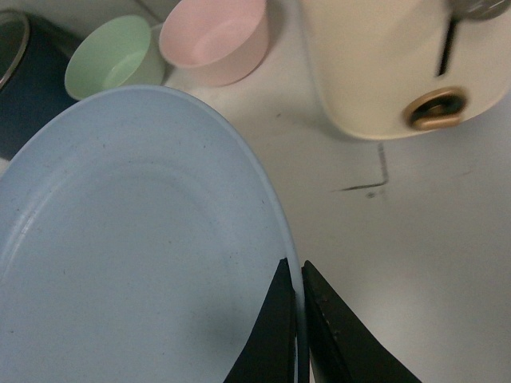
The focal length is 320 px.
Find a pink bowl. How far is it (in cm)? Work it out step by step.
Position in the image: (215, 39)
Edges: (159, 42), (267, 42)
Span in pixels = 267 − 159 = 108 px
Real span ≈ 11.3 cm
Depth = focal length × real span ÷ span in pixels = 320 × 11.3 ÷ 108 = 33.5 cm
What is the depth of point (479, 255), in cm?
19.7
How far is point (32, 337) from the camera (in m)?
0.166
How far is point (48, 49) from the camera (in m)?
0.364
